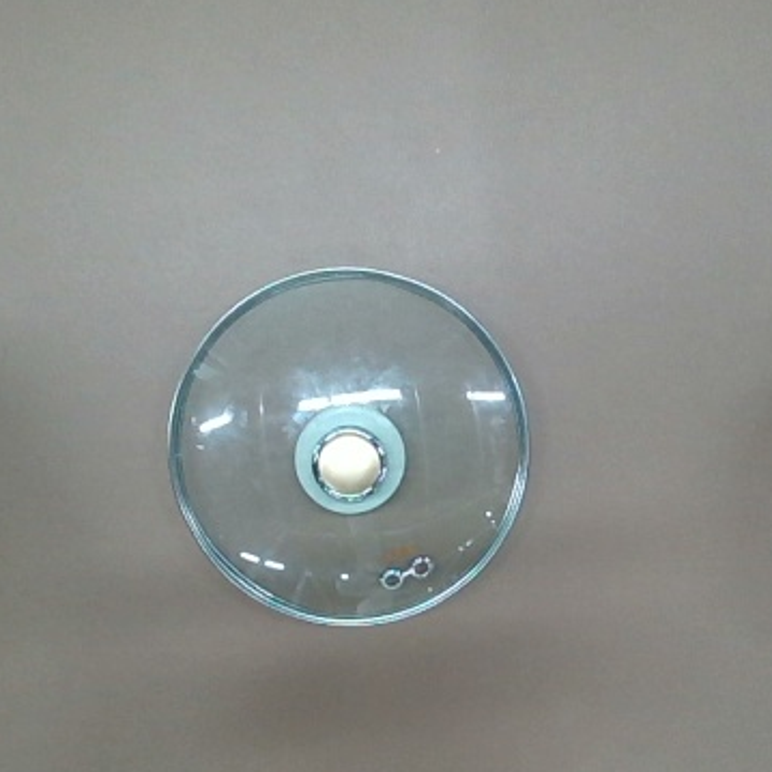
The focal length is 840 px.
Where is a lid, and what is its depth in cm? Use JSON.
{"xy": [351, 444], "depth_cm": 49.8}
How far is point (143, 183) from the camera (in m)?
0.526
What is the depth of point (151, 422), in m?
0.552
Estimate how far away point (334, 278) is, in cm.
53.9
